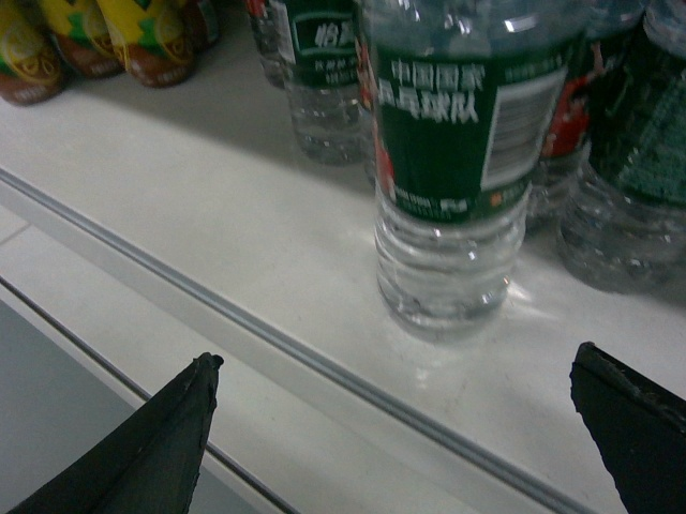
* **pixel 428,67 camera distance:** 3.9 inches.
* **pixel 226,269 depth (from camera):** 9.9 inches.
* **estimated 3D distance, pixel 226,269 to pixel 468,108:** 7.2 inches.
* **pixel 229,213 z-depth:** 11.2 inches.
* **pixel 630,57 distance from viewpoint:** 6.1 inches.
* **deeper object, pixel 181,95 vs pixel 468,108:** Pixel 181,95.
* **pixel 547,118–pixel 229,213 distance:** 8.3 inches.
